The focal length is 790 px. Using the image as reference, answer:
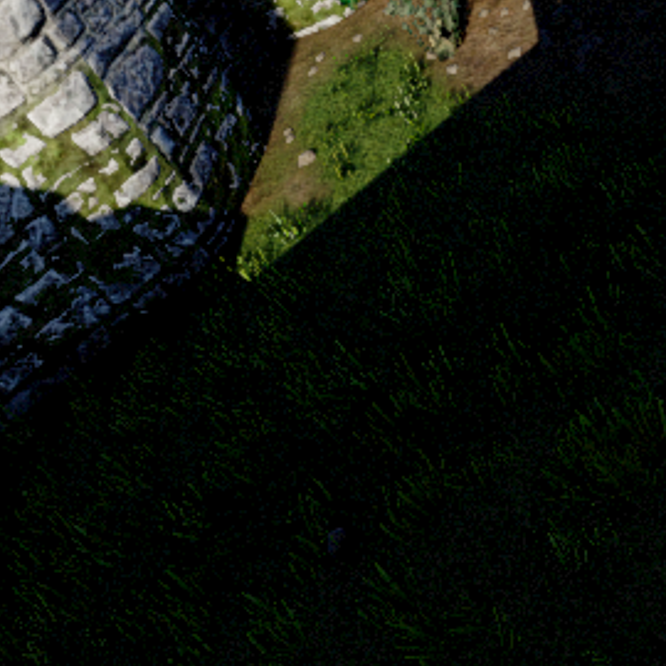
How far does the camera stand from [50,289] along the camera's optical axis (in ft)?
38.3

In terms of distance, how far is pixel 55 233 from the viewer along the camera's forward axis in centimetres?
1125

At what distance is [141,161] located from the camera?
1135 centimetres

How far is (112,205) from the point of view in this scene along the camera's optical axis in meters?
11.4

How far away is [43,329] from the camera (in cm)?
1194

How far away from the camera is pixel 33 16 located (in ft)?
31.9

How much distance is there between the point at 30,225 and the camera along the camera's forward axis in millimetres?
11032

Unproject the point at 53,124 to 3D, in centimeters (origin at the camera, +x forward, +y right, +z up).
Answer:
(1043, -376, 289)

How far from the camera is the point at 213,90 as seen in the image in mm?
12812

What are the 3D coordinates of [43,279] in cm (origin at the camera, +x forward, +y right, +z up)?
(1153, -413, 89)

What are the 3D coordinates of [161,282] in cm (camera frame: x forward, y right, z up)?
(1244, -264, 92)

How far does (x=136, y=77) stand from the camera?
442 inches
